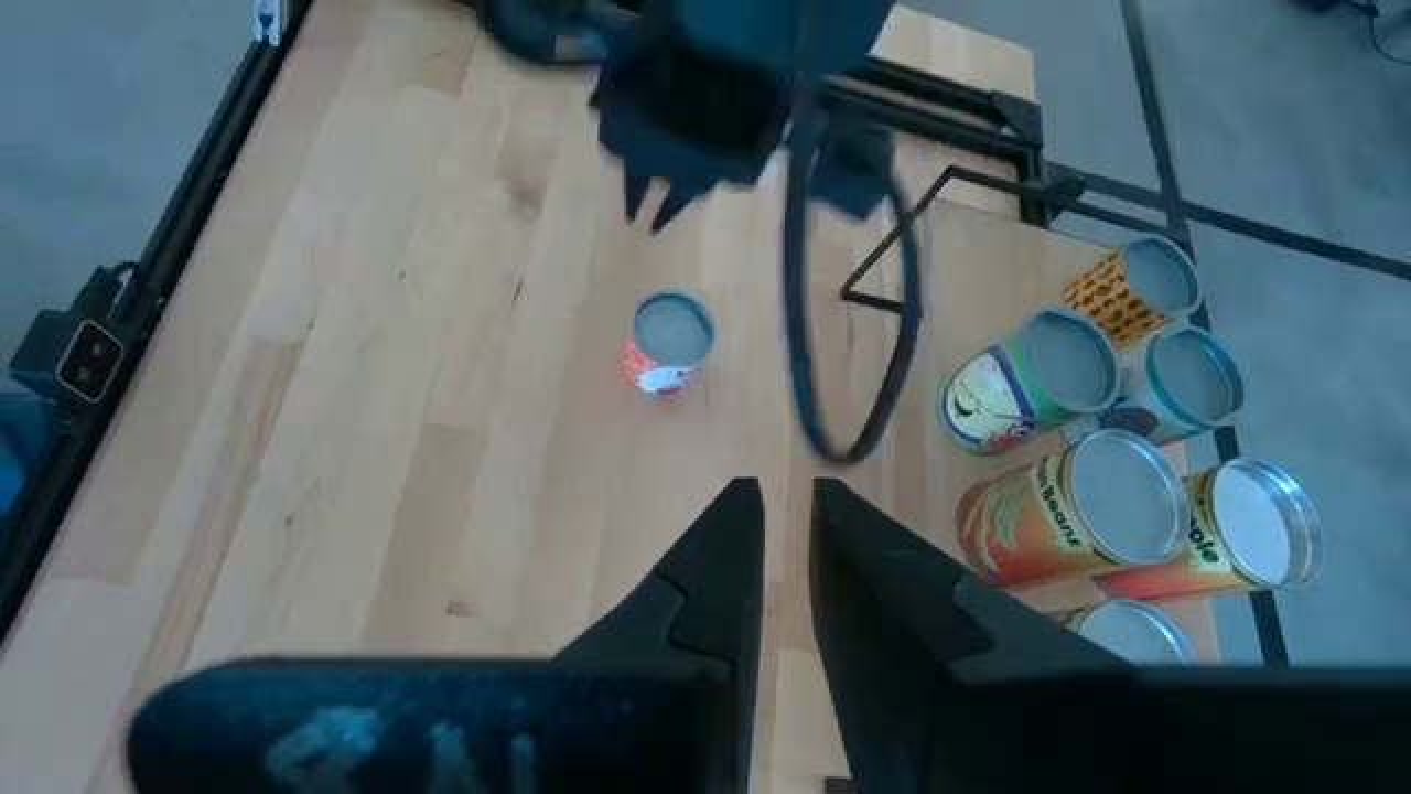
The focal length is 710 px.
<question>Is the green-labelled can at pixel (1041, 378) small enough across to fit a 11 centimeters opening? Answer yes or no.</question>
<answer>yes</answer>
